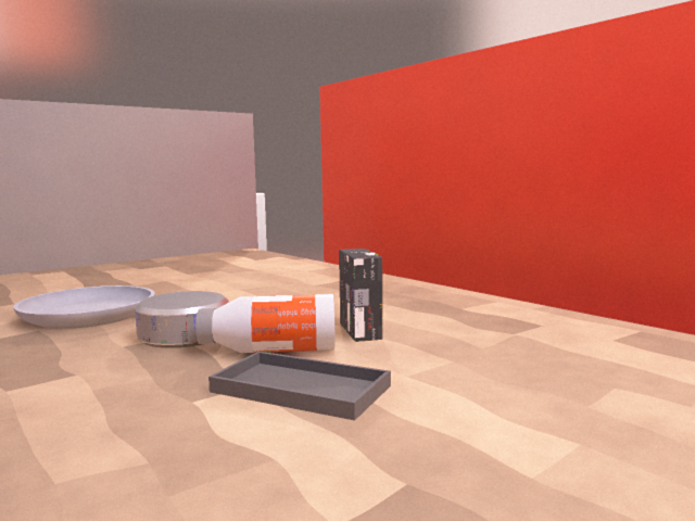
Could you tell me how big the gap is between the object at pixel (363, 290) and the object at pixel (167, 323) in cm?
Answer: 11
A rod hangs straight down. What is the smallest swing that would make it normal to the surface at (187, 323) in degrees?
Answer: 90
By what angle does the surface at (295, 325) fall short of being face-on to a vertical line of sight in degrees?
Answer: 79
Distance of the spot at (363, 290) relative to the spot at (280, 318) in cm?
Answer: 8
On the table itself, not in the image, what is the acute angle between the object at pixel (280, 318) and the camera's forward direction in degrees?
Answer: 86
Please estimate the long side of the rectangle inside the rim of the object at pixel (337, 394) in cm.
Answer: 11
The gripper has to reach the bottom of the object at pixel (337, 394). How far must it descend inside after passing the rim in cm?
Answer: 1
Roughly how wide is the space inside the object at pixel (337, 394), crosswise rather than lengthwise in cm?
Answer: 6
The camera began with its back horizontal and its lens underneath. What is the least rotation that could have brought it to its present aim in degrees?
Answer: 81
